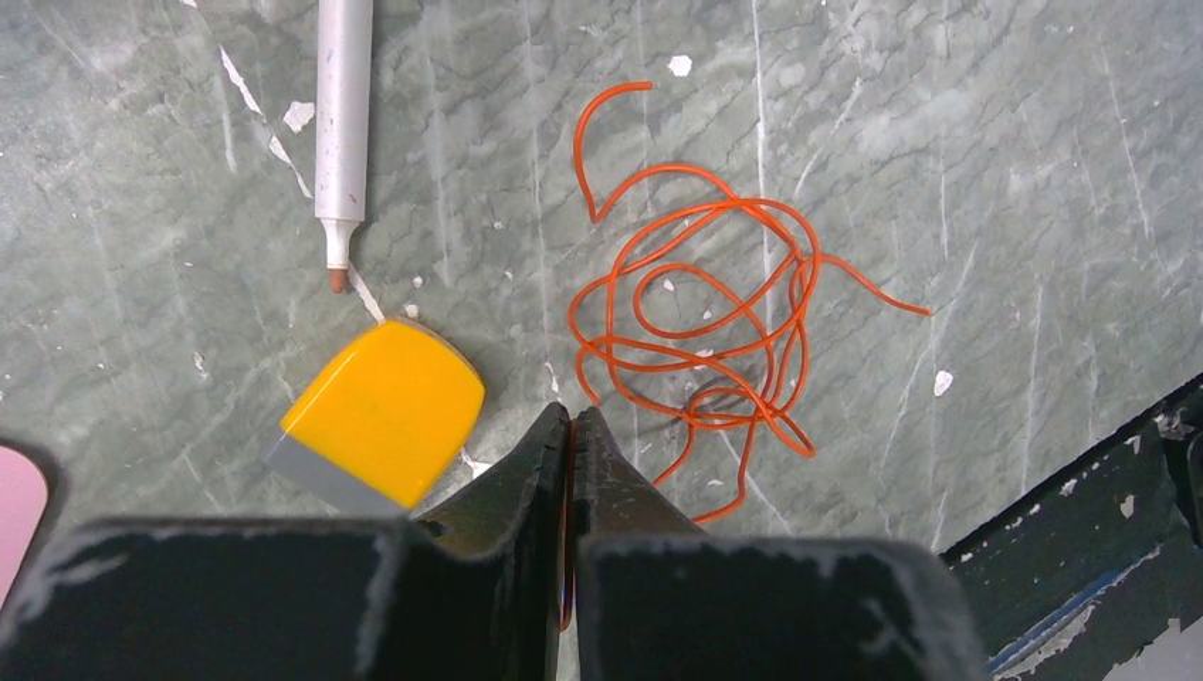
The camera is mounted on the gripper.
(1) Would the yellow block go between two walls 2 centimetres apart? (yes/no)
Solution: No.
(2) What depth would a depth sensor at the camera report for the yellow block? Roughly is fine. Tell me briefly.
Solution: 16 centimetres.
